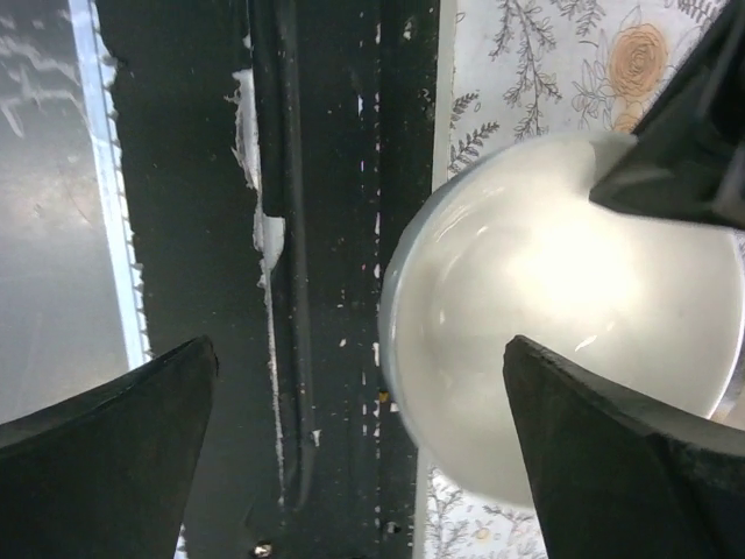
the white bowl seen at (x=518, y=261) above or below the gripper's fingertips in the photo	above
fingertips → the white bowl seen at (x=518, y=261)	7.1 cm
